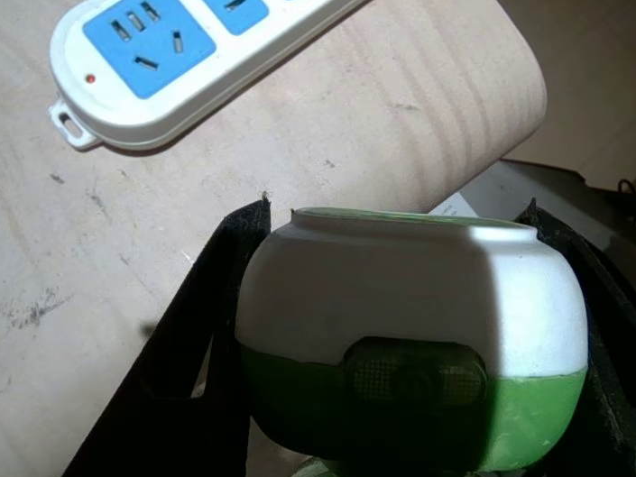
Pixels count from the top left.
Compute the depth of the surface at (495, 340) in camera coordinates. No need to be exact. The distance from the camera to the surface at (495, 340) is 8 cm.
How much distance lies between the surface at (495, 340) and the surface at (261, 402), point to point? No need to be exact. As the crow flies, the surface at (495, 340) to the surface at (261, 402) is 3 cm.
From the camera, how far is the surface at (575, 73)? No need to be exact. From the lens, the surface at (575, 73) is about 111 cm away.
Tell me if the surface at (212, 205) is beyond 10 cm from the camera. yes
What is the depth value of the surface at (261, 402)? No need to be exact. The depth of the surface at (261, 402) is 9 cm.
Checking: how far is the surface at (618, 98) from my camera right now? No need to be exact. The z-distance from the camera to the surface at (618, 98) is 112 cm.
